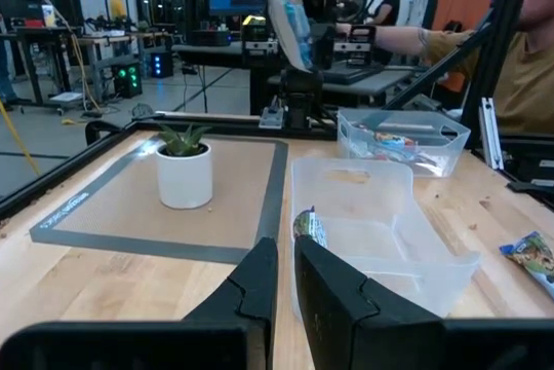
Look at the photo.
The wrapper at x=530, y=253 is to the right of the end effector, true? Yes.
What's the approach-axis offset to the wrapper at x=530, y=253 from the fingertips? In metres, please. 0.203 metres.
